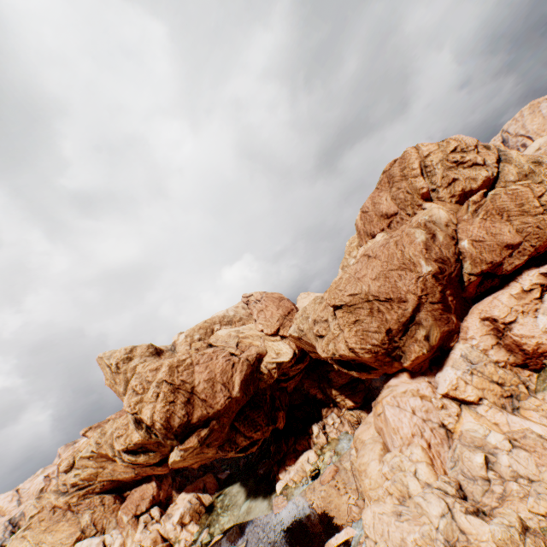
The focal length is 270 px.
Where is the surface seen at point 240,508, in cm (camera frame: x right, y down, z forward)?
(-732, 5238, 6084)

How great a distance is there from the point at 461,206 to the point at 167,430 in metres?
57.7

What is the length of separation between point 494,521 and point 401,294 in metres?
20.3

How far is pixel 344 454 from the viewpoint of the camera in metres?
56.0

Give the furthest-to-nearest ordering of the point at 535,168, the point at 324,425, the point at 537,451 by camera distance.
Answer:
the point at 324,425
the point at 535,168
the point at 537,451

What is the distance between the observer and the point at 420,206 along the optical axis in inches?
1596

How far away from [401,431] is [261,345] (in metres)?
35.4

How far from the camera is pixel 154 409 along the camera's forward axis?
45969 millimetres

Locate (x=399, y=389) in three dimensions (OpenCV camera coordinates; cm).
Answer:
(1502, 1380, 3259)

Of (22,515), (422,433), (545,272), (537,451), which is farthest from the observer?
(22,515)

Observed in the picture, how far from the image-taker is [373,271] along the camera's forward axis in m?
35.6

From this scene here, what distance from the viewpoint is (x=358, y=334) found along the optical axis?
34.9 metres

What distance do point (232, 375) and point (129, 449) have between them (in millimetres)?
34302

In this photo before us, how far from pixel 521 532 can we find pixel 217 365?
42.1 m

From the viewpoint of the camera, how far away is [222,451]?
55562mm

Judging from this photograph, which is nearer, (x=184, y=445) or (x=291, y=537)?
(x=291, y=537)

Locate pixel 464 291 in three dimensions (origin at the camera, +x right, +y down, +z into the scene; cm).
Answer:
(2593, 238, 3712)

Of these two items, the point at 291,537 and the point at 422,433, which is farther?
the point at 291,537

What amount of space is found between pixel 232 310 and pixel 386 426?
49.5 m

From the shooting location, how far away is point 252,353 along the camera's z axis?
182 feet

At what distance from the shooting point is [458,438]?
27391 mm

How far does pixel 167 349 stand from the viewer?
63781 millimetres

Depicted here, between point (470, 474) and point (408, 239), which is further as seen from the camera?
point (408, 239)
